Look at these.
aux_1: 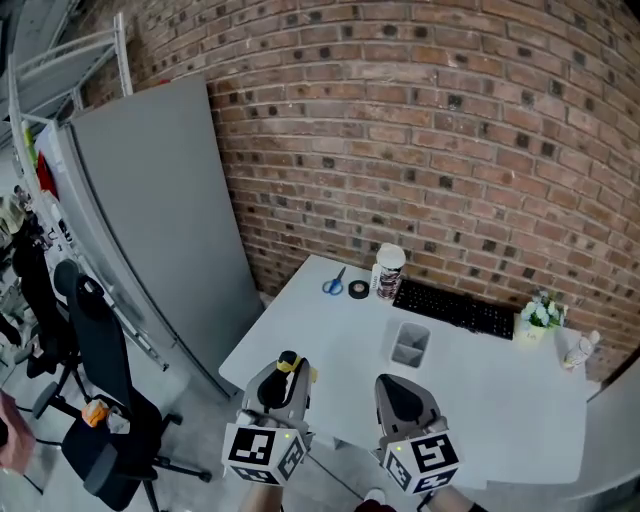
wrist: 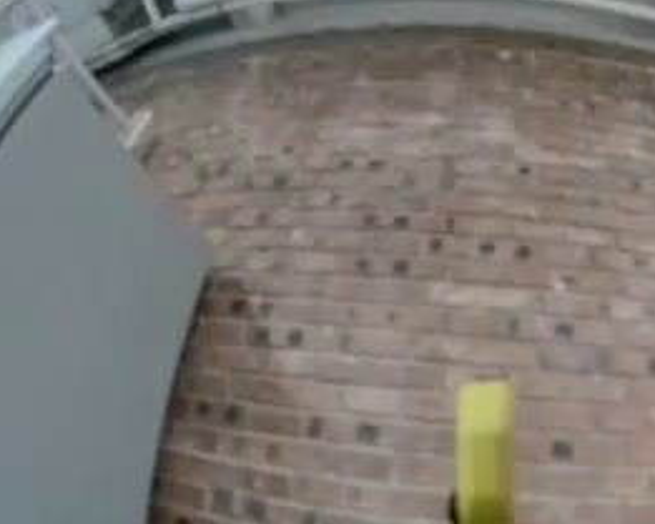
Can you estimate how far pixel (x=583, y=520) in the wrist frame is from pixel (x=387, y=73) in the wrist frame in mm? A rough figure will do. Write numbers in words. one thousand two hundred eighty millimetres
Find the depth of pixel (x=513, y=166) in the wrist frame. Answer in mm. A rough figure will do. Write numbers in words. eight hundred forty millimetres
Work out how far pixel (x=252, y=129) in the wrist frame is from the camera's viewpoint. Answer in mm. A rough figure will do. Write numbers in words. one thousand two hundred millimetres
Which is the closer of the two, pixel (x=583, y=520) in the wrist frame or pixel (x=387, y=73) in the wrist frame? pixel (x=583, y=520) in the wrist frame
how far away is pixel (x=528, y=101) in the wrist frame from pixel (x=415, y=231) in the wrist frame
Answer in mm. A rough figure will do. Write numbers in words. five hundred forty-four millimetres
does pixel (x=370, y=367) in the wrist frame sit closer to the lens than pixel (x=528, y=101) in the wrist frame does yes
